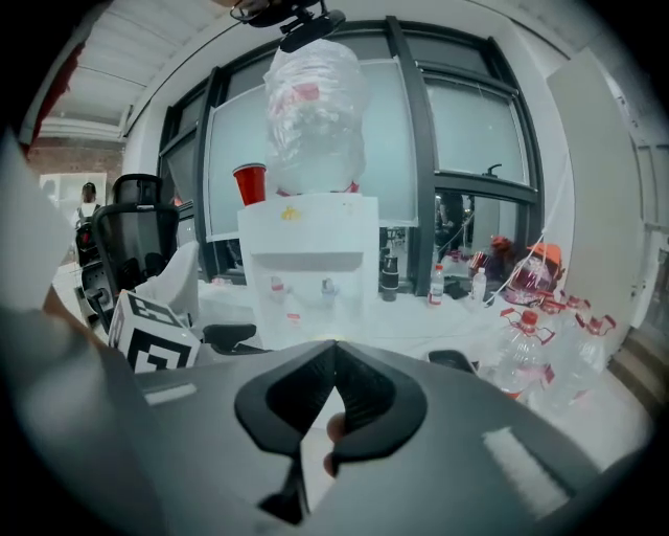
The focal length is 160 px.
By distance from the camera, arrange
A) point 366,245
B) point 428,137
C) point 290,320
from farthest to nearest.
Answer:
1. point 428,137
2. point 290,320
3. point 366,245

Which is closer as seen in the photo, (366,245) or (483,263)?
(366,245)

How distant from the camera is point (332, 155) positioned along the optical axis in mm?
308

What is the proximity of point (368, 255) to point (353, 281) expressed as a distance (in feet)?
0.24

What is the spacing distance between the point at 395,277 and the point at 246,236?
728 millimetres

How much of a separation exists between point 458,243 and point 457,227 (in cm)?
11.8

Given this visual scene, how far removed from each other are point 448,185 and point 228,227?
5.169ft

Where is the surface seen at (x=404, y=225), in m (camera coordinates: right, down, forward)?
(0.406, -0.230, 0.899)

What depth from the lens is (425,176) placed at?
29.03 inches

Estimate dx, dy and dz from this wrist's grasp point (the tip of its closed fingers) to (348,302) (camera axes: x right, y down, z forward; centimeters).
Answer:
(3.4, 3.2, 23.9)

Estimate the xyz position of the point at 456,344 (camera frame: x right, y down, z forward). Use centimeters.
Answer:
(59.0, 40.1, 62.1)

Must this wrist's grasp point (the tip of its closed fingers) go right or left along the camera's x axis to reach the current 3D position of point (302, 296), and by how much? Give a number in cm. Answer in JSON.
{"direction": "left", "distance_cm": 7.3}

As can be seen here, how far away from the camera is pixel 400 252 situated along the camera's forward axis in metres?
1.01

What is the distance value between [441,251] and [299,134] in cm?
114.9

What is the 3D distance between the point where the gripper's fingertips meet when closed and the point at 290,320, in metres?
0.32

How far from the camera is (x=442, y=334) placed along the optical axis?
63.6cm

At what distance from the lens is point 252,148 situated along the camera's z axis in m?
0.93

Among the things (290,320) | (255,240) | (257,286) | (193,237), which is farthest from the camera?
(193,237)

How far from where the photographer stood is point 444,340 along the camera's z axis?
24.89 inches

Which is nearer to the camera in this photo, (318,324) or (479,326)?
(318,324)

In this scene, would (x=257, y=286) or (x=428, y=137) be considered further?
(x=428, y=137)

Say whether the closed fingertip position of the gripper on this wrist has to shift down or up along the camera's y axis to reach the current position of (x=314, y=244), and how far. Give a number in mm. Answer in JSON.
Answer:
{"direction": "up", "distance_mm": 89}

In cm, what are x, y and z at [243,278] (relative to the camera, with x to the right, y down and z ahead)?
(-76.0, 12.4, 117.5)

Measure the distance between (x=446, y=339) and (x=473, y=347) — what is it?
170 mm

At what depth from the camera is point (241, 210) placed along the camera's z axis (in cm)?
30.8

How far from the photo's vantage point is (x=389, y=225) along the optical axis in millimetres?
919

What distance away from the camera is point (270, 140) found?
0.31 metres
